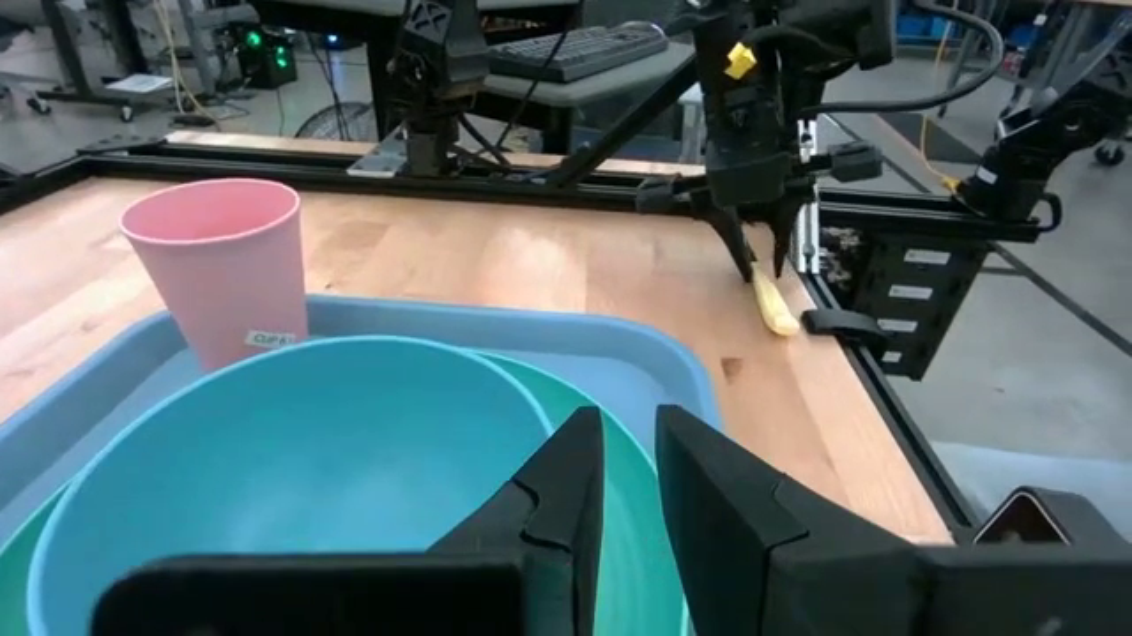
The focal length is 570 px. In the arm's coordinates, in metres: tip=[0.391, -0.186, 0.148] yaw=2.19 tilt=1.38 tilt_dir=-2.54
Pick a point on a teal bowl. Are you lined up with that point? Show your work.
Teal bowl: at (336, 447)
Going straight down, the gripper lands: below the picture
Error right in the picture: about -0.098 m
Error up in the picture: about 0.095 m
Picture right, in the arm's axes = (cos(yaw), sin(yaw)) = (cos(2.19), sin(2.19)) = (-0.580, 0.814)
Picture up, in the arm's axes = (-sin(yaw), cos(yaw)) = (-0.814, -0.580)
Move = error right * picture right + error up * picture up = -0.098 * (-0.580, 0.814) + 0.095 * (-0.814, -0.580) = (-0.020, -0.135) m
Target = tip + move = (0.391, -0.186) + (-0.020, -0.135) = (0.371, -0.321) m
Length of the move = sqrt((-0.020)^2 + (-0.135)^2) = 0.136 m
Lined up (within 0.02 m)? 0.136 >= 0.02, so no
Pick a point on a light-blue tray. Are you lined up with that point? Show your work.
Light-blue tray: at (607, 354)
Going straight down, the gripper lands: below the picture
Error right in the picture: about 0.027 m
Error up in the picture: about 0.235 m
Picture right, in the arm's axes = (cos(yaw), sin(yaw)) = (cos(2.19), sin(2.19)) = (-0.580, 0.814)
Picture up, in the arm's axes = (-sin(yaw), cos(yaw)) = (-0.814, -0.580)
Move = error right * picture right + error up * picture up = 0.027 * (-0.580, 0.814) + 0.235 * (-0.814, -0.580) = (-0.207, -0.114) m
Target = tip + move = (0.391, -0.186) + (-0.207, -0.114) = (0.184, -0.300) m
Length of the move = sqrt((-0.207)^2 + (-0.114)^2) = 0.236 m
Lined up (within 0.02 m)? 0.236 >= 0.02, so no
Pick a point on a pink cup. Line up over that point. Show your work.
Pink cup: at (209, 281)
Going straight down, the gripper lands: below the picture
Error right in the picture: about -0.182 m
Error up in the picture: about 0.165 m
Picture right, in the arm's axes = (cos(yaw), sin(yaw)) = (cos(2.19), sin(2.19)) = (-0.580, 0.814)
Picture up, in the arm's axes = (-sin(yaw), cos(yaw)) = (-0.814, -0.580)
Move = error right * picture right + error up * picture up = -0.182 * (-0.580, 0.814) + 0.165 * (-0.814, -0.580) = (-0.029, -0.244) m
Target = tip + move = (0.391, -0.186) + (-0.029, -0.244) = (0.362, -0.430) m
Length of the move = sqrt((-0.029)^2 + (-0.244)^2) = 0.246 m
Lined up before the move (within 0.02 m)? 0.246 >= 0.02, so no
